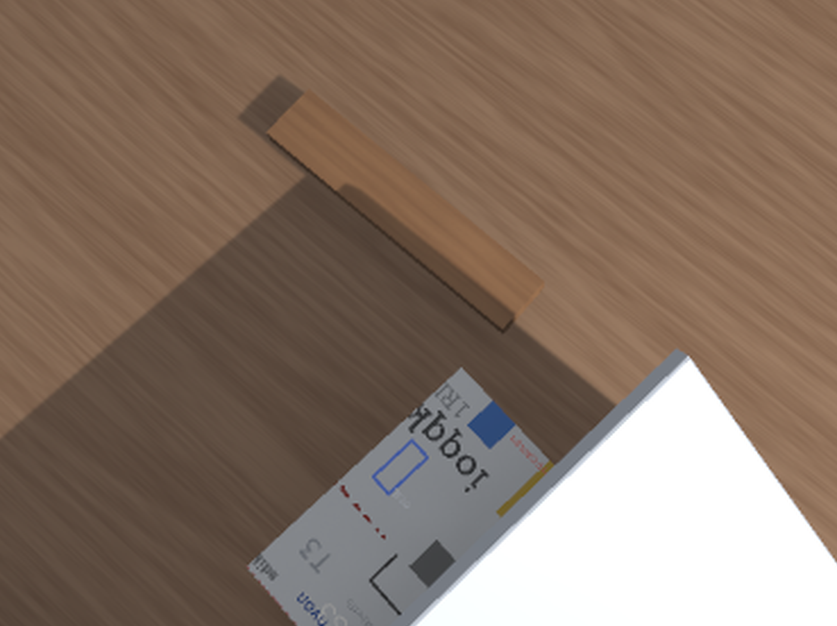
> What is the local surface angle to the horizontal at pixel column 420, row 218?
About 0 deg.
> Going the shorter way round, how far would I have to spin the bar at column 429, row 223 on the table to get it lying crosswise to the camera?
About 42 deg.
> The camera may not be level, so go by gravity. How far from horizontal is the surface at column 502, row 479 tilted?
About 0 deg.
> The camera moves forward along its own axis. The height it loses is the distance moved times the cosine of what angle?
About 14 deg.
